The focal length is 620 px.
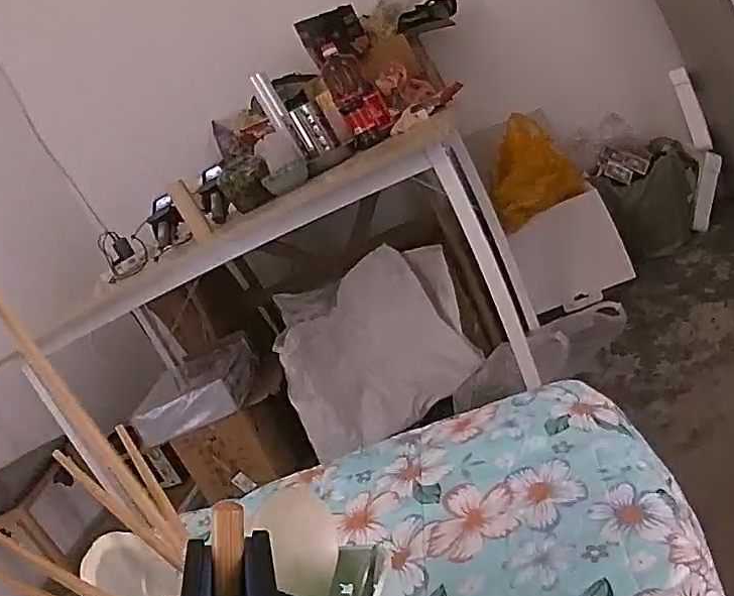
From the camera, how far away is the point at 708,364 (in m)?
1.322

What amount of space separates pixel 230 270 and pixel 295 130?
3.371 feet

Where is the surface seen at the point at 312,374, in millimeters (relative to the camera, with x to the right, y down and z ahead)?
(-143, 199, 1606)

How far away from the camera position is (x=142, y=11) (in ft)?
7.336

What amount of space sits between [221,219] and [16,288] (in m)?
1.091

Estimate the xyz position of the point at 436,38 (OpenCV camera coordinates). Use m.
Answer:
(0.286, -0.933, 2.103)

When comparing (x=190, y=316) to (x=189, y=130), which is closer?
(x=190, y=316)

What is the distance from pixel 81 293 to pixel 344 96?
60.08 inches

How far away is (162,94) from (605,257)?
5.775 ft

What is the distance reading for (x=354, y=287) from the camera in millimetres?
1736

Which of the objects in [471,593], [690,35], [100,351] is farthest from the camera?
[100,351]

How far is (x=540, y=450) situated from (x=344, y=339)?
3.945 ft

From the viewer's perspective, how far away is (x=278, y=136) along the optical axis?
5.121ft

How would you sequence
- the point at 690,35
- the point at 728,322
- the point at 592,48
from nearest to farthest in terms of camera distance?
the point at 728,322
the point at 690,35
the point at 592,48

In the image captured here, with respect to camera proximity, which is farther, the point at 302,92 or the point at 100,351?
the point at 100,351

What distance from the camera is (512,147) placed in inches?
77.85

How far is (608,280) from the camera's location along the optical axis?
1802mm

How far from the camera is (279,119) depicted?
1587mm

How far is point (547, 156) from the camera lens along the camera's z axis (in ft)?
6.393

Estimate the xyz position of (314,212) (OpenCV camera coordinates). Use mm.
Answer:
(-91, -154, 1109)

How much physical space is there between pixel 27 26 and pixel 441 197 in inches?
78.94

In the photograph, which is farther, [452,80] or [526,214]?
[452,80]

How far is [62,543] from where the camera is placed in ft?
5.946
